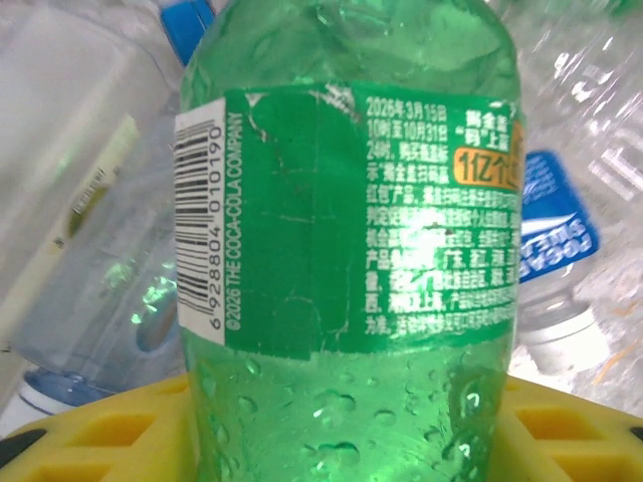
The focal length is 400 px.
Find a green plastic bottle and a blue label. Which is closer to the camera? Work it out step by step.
Green plastic bottle: pixel (349, 131), depth ~ 5.4 cm
Blue label: pixel (559, 231), depth ~ 14.7 cm
Depths: 5.4 < 14.7
Closer: green plastic bottle
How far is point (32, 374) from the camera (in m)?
0.136
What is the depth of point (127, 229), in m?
0.149
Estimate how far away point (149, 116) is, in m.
0.165
